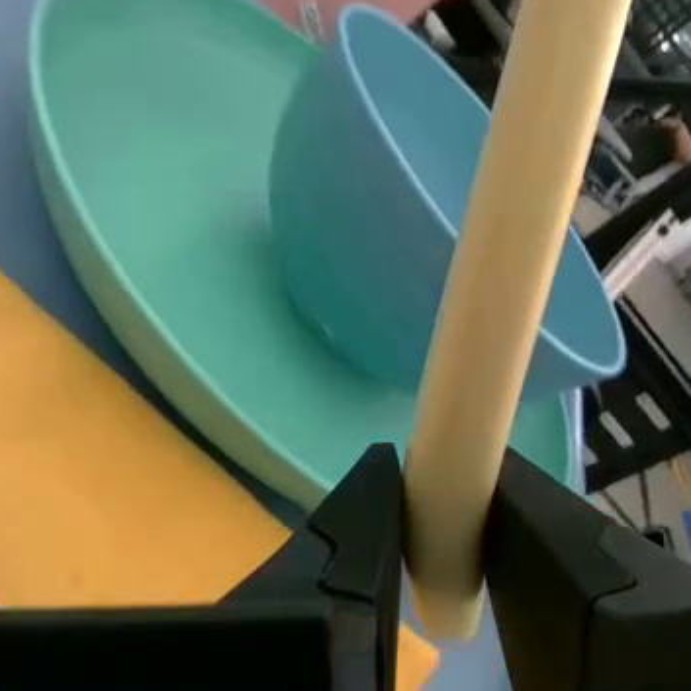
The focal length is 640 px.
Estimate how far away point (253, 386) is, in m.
0.192
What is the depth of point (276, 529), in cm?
16.8
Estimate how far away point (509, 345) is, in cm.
8.0
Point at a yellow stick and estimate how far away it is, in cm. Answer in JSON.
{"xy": [558, 63], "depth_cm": 7.3}
